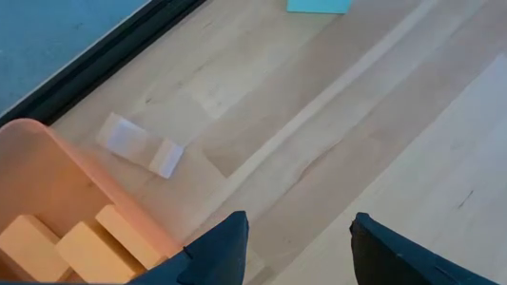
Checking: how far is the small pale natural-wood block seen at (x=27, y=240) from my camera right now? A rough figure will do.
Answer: roughly 0.25 metres
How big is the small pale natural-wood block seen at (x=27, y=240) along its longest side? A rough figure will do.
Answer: roughly 0.06 metres
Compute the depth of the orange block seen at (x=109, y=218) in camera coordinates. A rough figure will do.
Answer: roughly 0.24 metres
